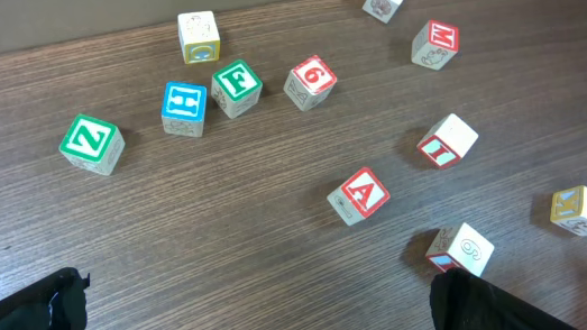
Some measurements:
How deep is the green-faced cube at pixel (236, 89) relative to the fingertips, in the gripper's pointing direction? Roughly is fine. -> approximately 21 cm
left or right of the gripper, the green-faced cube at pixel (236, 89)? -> left
